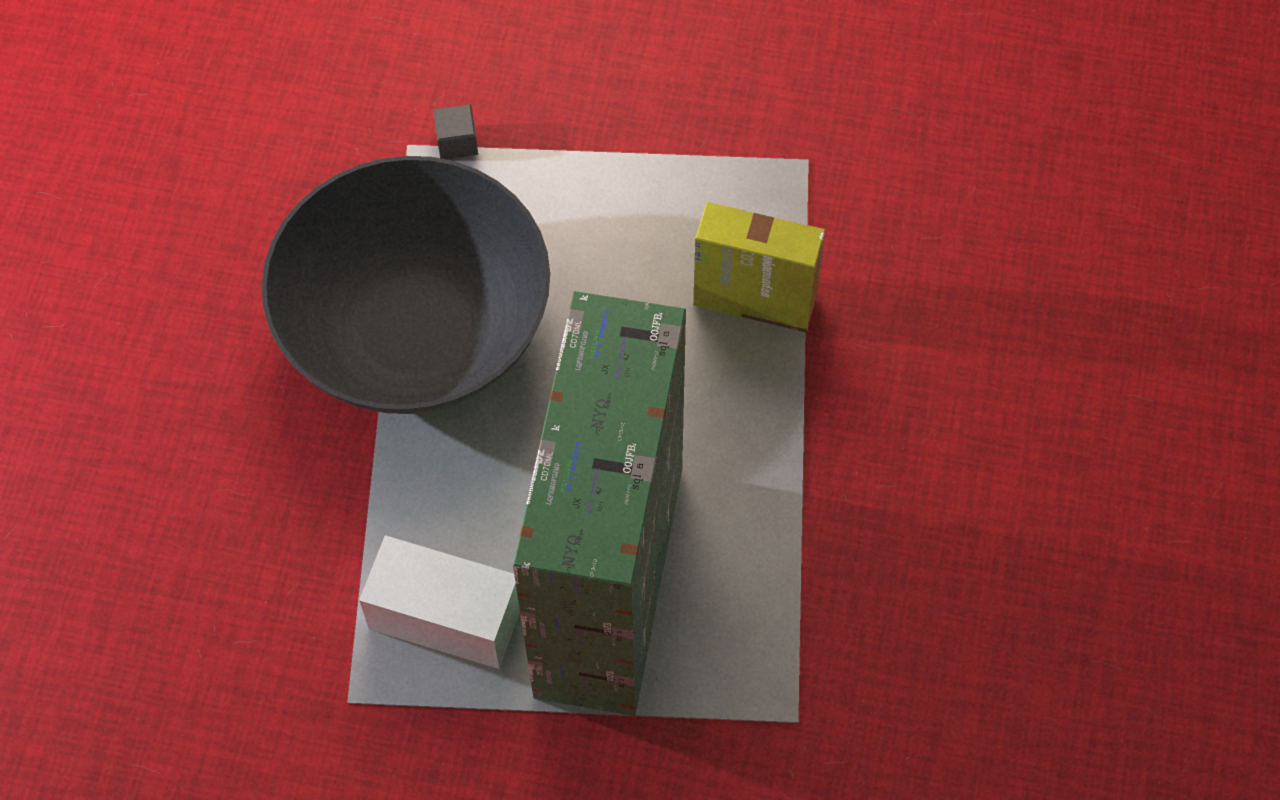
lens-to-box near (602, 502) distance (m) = 1.17
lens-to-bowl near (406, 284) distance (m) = 1.47
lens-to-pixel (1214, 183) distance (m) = 1.50
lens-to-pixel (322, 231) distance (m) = 1.45
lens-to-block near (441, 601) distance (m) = 1.32
